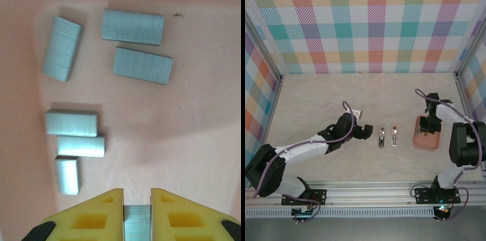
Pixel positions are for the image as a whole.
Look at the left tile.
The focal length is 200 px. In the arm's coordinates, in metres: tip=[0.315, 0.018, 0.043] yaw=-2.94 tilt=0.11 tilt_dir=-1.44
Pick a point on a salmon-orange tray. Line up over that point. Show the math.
Salmon-orange tray: at (213, 117)
Going straight down, the gripper lands at: (135, 163)
Error right in the picture ≈ 0.043 m
Error up in the picture ≈ 0.029 m
Picture right, in the arm's axes = (cos(yaw), sin(yaw)) = (cos(-2.94), sin(-2.94)) = (-0.980, -0.200)
Picture up, in the arm's axes = (-sin(yaw), cos(yaw)) = (0.200, -0.980)
Move = error right × picture right + error up × picture up = 0.043 × (-0.980, -0.200) + 0.029 × (0.200, -0.980) = (-0.036, -0.037) m
New position = tip + move = (0.315, 0.018) + (-0.036, -0.037) = (0.279, -0.019) m
Length of the move = √((-0.036)² + (-0.037)²) = 0.052 m
Already lined up (within 0.02 m)? 0.052 ≥ 0.02, so no
